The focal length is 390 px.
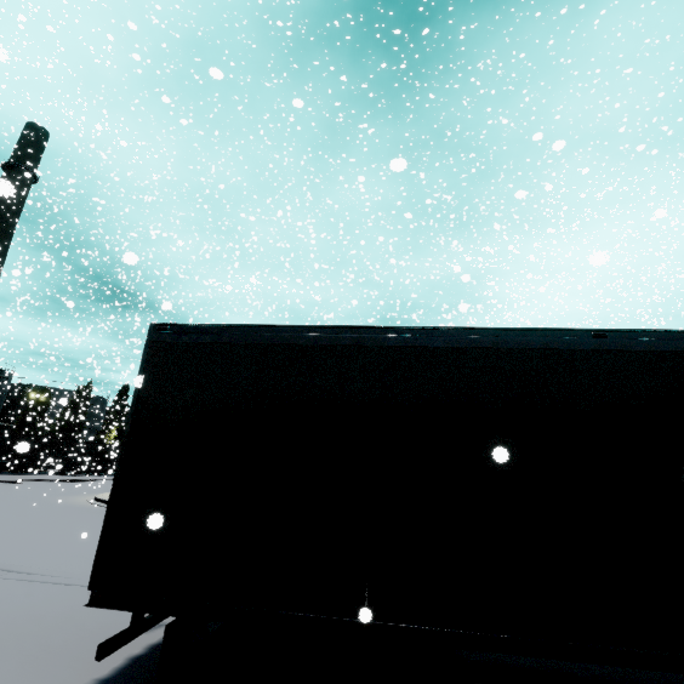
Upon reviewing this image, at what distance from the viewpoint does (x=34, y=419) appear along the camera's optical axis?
2270 inches

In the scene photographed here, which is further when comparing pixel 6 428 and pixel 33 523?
pixel 6 428

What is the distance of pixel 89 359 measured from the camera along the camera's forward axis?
14.4m

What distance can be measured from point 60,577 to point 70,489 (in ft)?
96.4

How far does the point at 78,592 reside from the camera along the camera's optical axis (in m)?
6.58

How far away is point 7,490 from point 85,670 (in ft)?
103

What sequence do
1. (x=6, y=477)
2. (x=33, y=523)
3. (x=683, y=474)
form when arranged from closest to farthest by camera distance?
(x=683, y=474), (x=33, y=523), (x=6, y=477)

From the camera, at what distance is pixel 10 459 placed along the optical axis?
41133mm

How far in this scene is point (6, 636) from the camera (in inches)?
190

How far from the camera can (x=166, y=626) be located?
11.7 feet

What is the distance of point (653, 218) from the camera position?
20.9 ft

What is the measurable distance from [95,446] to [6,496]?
32538mm

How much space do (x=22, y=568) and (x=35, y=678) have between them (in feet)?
16.3

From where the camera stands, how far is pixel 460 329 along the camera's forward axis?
13.8ft

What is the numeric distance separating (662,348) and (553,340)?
3.32ft

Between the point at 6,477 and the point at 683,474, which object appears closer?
the point at 683,474

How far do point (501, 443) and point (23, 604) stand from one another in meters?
7.33

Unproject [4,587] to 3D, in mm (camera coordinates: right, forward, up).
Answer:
(-5690, 6556, -4138)

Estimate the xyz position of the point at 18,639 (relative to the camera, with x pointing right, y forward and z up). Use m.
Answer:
(-3.95, 4.76, -3.64)

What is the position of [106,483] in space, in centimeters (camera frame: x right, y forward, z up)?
(-2483, 4094, -1487)

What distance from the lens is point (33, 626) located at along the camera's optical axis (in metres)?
5.16

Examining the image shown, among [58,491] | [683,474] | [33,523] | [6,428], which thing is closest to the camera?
[683,474]
